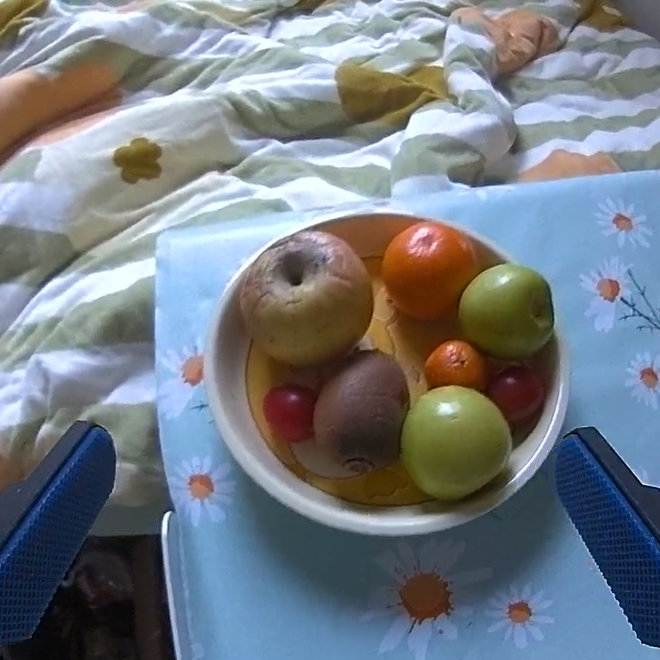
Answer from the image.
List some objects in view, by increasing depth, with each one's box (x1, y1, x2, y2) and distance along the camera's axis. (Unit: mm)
1. green apple: [401, 386, 512, 500]; 226 mm
2. brown kiwi: [314, 351, 409, 475]; 245 mm
3. cream bowl: [204, 209, 569, 536]; 252 mm
4. red round fruit: [263, 384, 317, 443]; 261 mm
5. green apple: [458, 263, 554, 360]; 263 mm
6. red round fruit: [486, 366, 545, 426]; 263 mm
7. small orange fruit: [424, 340, 487, 391]; 271 mm
8. small orange fruit: [381, 221, 480, 321]; 293 mm

